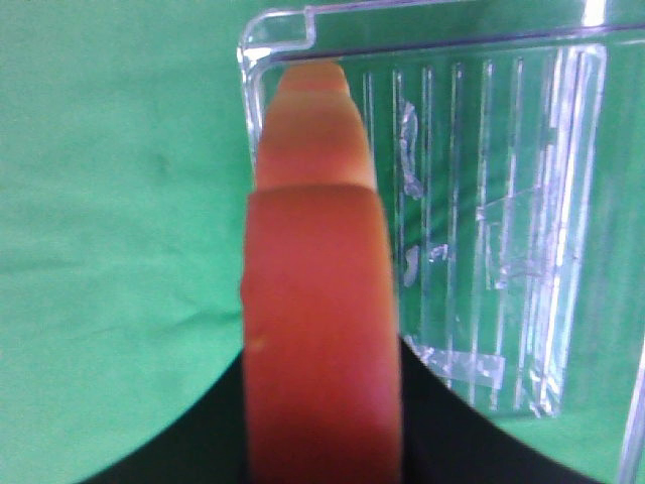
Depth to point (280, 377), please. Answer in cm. That's 6 cm.
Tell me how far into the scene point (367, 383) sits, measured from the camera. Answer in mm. I'd estimate 60 mm.
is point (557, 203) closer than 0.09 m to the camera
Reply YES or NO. NO
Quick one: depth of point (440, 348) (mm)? Estimated at 229 mm.
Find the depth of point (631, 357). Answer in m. Approximately 0.23 m.
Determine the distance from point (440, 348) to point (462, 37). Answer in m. Somewhere around 0.13 m.
